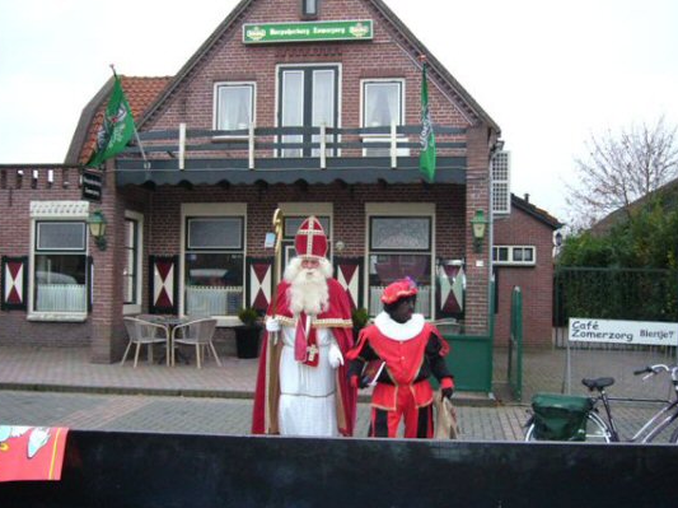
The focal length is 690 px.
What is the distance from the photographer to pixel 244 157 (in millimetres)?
13254

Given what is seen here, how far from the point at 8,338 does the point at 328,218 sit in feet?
24.8

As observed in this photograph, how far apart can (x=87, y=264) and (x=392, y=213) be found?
666cm

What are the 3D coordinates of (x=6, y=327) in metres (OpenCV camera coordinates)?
(-7.26, 1.62, 15.05)

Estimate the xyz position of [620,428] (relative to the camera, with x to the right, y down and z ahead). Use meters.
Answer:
(3.44, 2.13, 8.35)

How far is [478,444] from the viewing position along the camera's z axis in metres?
3.01

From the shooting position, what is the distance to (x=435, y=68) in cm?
1354

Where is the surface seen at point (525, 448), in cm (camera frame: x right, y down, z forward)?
(82, 85, 298)

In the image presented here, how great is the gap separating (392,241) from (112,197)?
5409 millimetres

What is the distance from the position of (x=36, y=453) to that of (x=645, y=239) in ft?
55.4

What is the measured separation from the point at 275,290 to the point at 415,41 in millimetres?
9740

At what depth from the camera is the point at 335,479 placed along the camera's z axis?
306 centimetres

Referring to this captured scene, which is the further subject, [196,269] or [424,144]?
[196,269]

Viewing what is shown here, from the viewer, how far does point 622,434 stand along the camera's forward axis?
7964 mm

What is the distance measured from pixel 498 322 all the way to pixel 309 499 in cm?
1550

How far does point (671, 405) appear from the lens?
20.7 ft

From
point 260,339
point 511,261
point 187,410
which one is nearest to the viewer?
point 187,410

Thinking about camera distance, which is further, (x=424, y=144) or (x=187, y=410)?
(x=424, y=144)

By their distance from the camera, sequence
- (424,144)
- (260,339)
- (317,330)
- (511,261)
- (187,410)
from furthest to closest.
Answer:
(511,261), (260,339), (424,144), (187,410), (317,330)

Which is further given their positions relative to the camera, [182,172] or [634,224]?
[634,224]

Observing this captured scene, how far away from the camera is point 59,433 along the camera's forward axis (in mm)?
3144

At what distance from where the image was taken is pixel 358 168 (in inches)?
473

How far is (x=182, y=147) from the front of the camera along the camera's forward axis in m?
12.3
